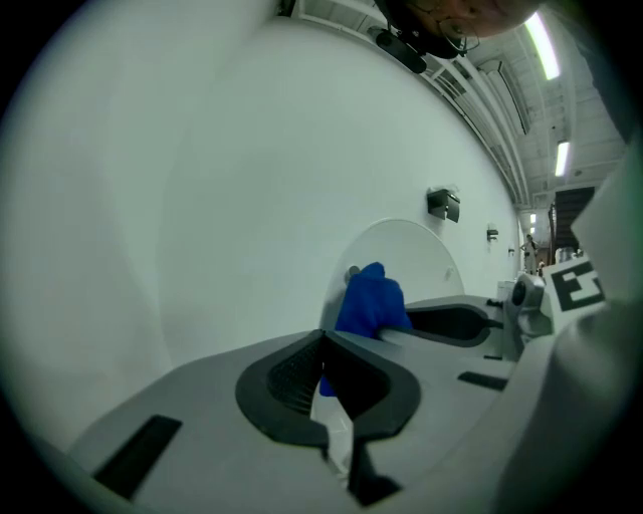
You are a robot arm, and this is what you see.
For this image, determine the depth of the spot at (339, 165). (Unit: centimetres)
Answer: Approx. 47.3 centimetres
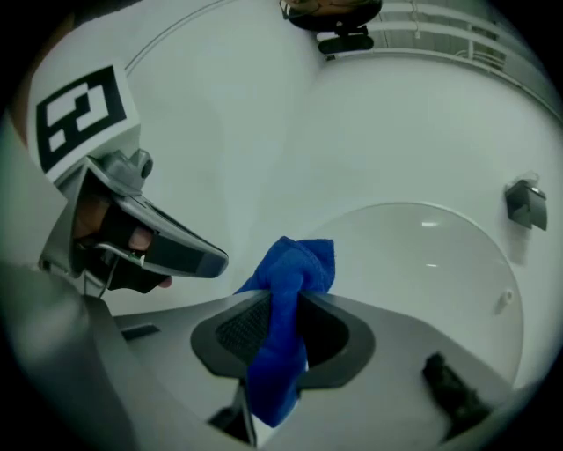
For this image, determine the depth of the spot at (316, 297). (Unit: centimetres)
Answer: Approx. 8.9 centimetres
